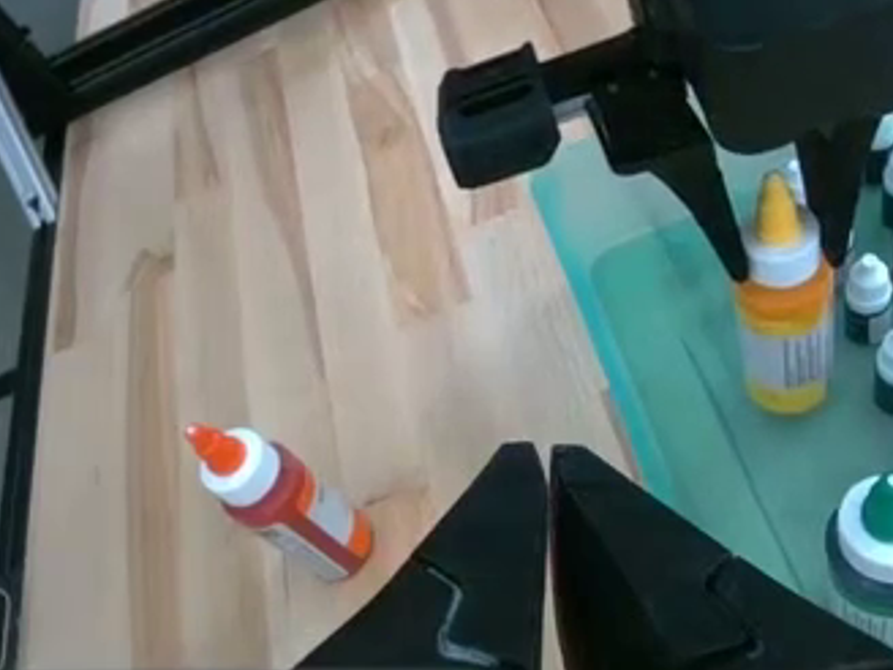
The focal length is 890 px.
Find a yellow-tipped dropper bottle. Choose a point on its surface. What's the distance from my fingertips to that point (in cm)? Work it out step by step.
Where the fingertips would meet: pixel (560, 491), depth ~ 10.9 cm
Yellow-tipped dropper bottle: pixel (782, 322), depth ~ 31.3 cm
Ahead = object depth - fingertip depth = 31.3 - 10.9 = 20.4 cm
Right of the fingertips ~ 9.8 cm
Down from the fingertips ~ -2.5 cm
Total distance = sqrt(ahead**2 + right**2 + down**2) = sqrt(20.4**2 + 9.8**2 + (-2.5)**2) = 22.8 cm
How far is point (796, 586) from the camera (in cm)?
33.7
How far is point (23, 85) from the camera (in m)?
0.671
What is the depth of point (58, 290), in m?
0.590
